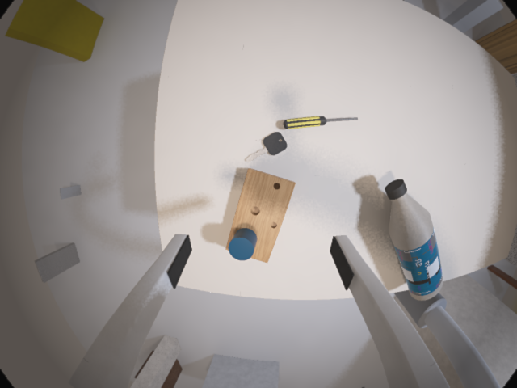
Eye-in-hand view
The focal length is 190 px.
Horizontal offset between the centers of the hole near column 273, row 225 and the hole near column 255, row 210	3.1 centimeters
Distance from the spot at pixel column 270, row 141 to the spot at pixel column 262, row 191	6.7 centimeters
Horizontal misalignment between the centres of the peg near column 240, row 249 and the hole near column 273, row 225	4.3 centimeters
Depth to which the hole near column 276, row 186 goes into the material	1.0 centimeters
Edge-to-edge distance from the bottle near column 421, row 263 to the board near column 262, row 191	12.2 centimeters
